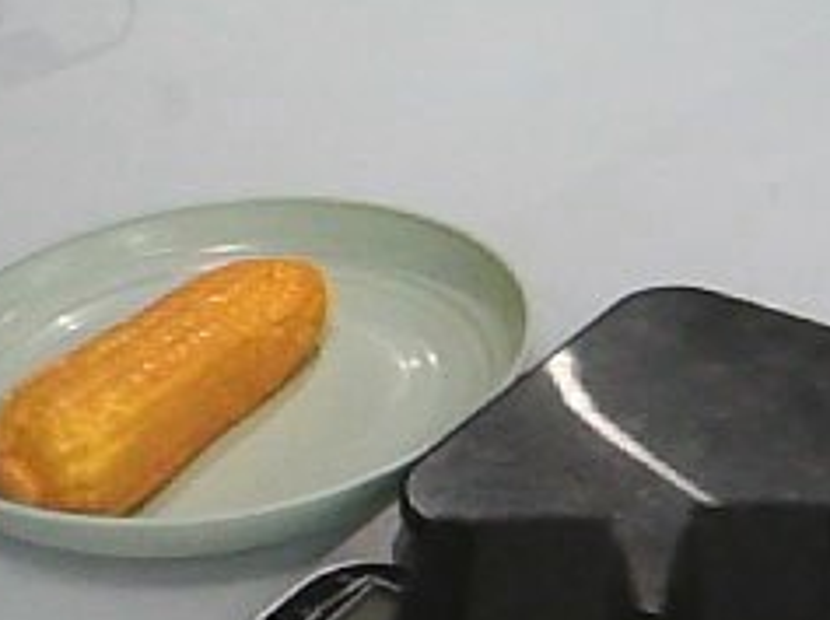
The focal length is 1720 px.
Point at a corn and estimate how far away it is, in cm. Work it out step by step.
Location: (117, 411)
Endpoints: (113, 327), (207, 444)
Apparent size = sqrt((207 - 113)^2 + (444 - 327)^2) = 150 px
Physical size: about 4.5 cm
Depth = focal length * physical size / apparent size = 1720 * 4.5 / 150 = 51.6 cm
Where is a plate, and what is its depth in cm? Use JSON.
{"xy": [429, 313], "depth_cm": 58.8}
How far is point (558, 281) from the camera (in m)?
0.63
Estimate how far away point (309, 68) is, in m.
0.83
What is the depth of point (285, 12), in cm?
90.8
